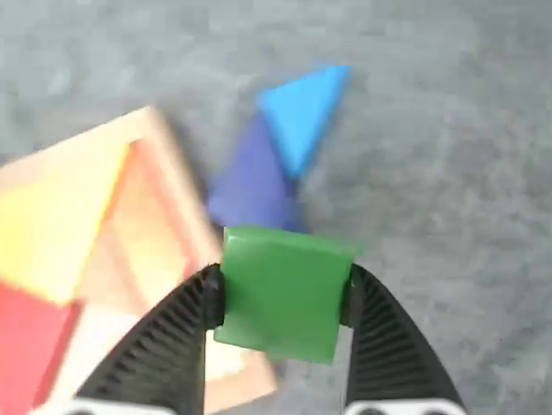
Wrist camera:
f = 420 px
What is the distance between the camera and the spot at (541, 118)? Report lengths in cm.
15.5cm
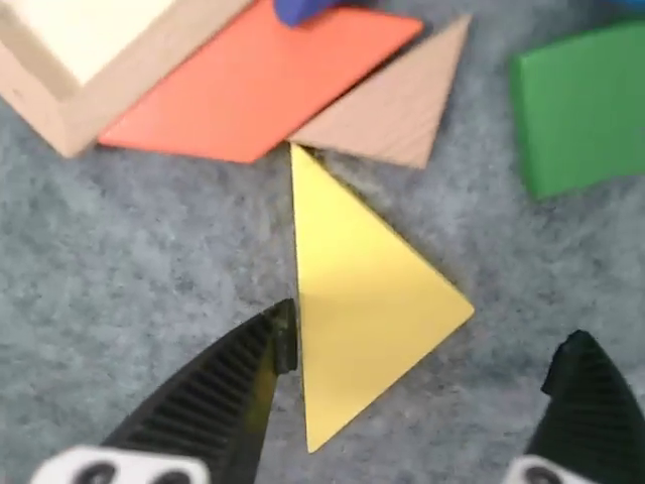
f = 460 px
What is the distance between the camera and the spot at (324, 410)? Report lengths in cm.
13.2cm
